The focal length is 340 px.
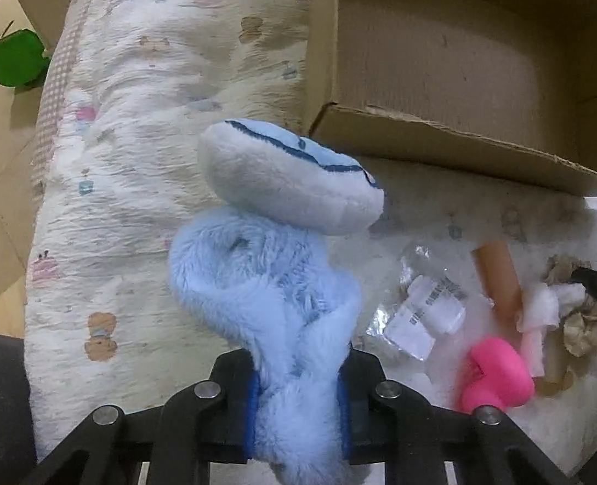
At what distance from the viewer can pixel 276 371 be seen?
87mm

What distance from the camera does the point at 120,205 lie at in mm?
175

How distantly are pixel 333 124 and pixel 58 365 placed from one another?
19.1 cm

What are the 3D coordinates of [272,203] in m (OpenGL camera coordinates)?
(-0.007, 0.011, -0.091)

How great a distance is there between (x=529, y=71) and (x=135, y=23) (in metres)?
0.346

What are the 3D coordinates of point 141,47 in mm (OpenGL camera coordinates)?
(-118, 146, -203)

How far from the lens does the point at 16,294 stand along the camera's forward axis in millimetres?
485

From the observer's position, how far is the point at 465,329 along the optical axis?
0.187 metres

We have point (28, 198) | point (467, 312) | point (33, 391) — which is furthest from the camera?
point (28, 198)

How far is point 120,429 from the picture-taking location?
64mm

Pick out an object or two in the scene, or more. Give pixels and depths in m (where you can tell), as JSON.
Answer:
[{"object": "orange tube", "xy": [500, 277], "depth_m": 0.193}, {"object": "light blue plush toy", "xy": [267, 296], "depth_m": 0.093}, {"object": "green bin", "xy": [12, 58]}, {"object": "pink heart toy", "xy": [498, 379], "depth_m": 0.147}, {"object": "clear plastic wrapper", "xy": [426, 312]}, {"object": "open cardboard box", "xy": [465, 45], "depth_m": 0.222}]

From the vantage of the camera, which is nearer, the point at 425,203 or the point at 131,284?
the point at 131,284

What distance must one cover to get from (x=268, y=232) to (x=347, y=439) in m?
0.060

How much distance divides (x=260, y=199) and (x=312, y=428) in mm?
62

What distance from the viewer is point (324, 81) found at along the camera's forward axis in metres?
0.123

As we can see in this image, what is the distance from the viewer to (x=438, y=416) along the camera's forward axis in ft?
0.234

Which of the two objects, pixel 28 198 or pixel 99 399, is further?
pixel 28 198

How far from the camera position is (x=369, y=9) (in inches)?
8.42
